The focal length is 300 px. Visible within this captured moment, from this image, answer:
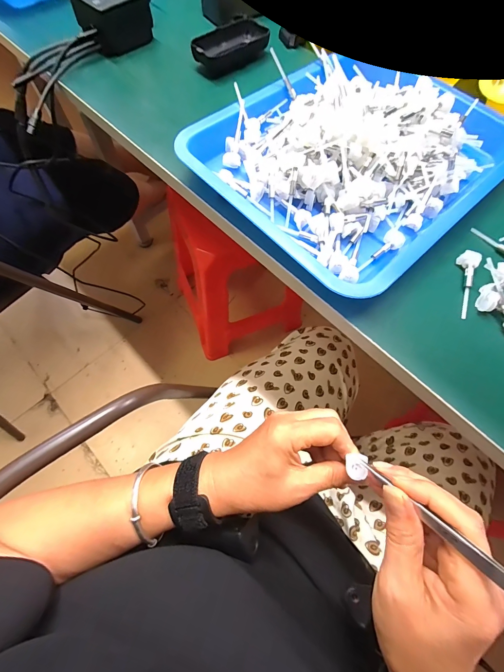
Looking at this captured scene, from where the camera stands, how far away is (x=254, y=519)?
0.912 ft

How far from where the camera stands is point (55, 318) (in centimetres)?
104.9

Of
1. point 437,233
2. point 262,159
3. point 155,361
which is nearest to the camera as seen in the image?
point 437,233

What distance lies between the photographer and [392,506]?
0.626 ft

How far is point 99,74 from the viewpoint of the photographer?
15.99 inches

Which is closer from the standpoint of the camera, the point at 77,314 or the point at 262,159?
the point at 262,159

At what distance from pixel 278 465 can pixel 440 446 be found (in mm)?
395

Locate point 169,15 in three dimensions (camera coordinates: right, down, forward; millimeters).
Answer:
(-128, -495, 464)

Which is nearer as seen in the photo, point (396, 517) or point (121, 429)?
point (396, 517)

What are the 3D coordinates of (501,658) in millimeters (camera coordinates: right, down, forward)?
(680, 877, 817)

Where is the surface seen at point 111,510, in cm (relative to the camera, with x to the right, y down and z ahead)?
(-11.6, 14.5, 24.9)

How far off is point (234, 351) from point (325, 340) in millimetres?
501

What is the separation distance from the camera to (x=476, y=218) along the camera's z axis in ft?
1.060

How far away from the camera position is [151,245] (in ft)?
4.021

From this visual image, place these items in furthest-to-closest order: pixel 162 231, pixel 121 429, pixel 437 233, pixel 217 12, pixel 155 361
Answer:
1. pixel 162 231
2. pixel 155 361
3. pixel 121 429
4. pixel 217 12
5. pixel 437 233

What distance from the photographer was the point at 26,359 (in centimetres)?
101.2

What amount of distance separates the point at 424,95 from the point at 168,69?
33.3cm

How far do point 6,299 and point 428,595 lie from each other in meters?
0.852

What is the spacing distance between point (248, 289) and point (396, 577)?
3.252 feet

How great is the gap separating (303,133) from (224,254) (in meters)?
0.353

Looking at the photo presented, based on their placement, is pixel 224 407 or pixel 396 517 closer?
pixel 396 517

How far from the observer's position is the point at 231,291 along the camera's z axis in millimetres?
1089

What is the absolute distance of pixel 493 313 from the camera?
274mm
